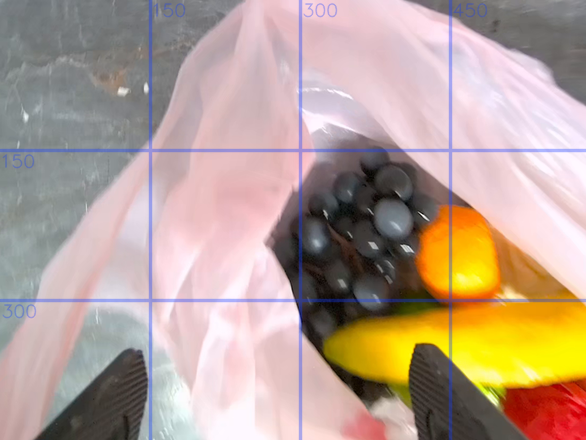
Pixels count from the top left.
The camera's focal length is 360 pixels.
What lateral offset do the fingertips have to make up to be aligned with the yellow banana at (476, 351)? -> 96 mm to the right.
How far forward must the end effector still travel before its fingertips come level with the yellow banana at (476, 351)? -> About 55 mm.
